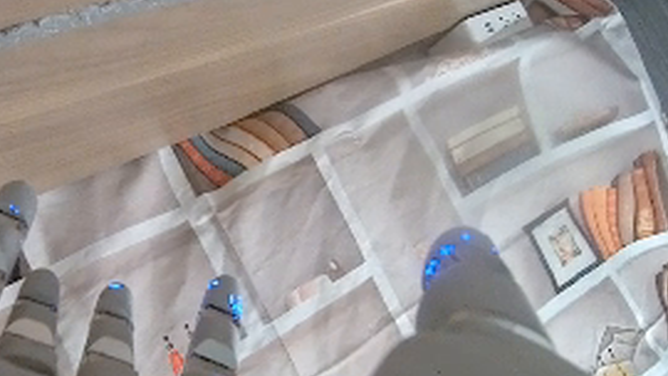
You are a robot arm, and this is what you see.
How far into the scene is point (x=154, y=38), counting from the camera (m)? 0.371
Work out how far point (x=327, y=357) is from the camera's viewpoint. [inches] 23.5
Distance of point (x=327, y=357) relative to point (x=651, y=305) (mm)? 516
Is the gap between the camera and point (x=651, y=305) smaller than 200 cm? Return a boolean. true
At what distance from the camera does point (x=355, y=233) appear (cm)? 66.7
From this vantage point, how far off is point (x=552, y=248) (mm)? 836
